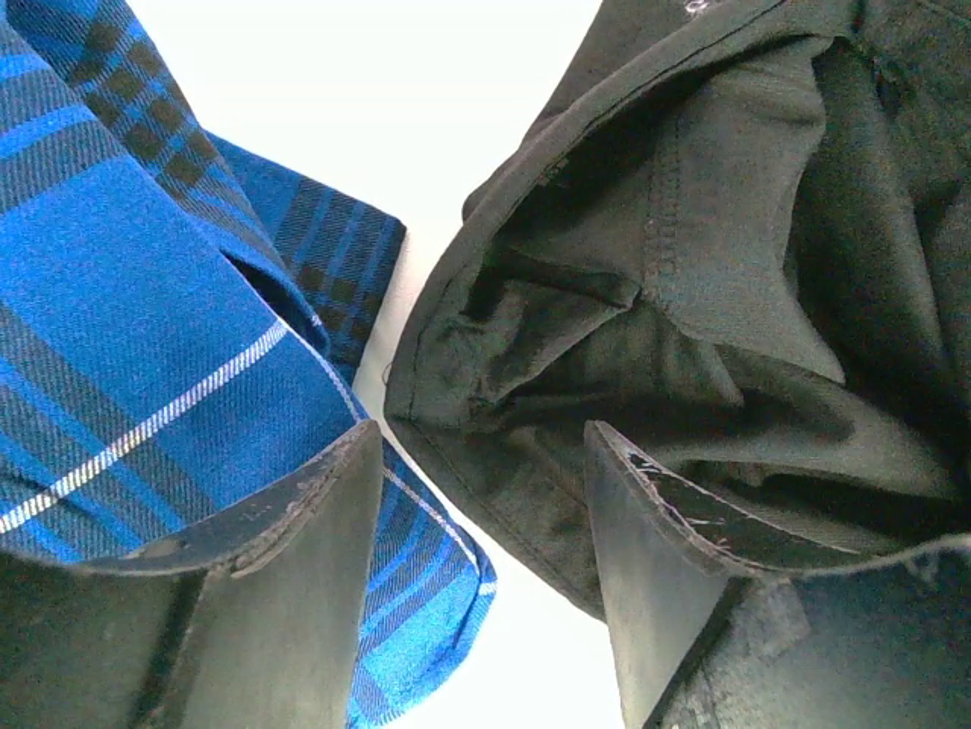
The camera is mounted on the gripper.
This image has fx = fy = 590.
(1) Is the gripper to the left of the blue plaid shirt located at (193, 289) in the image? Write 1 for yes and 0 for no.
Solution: 0
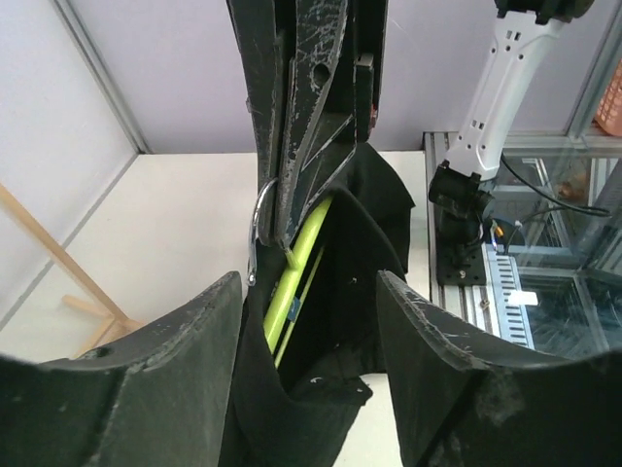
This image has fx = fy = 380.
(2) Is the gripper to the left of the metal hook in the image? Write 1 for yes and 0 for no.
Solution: 0
